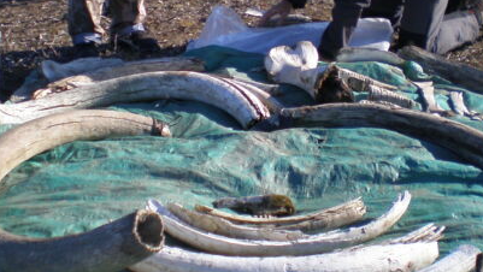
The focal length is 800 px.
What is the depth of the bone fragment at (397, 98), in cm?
437.5
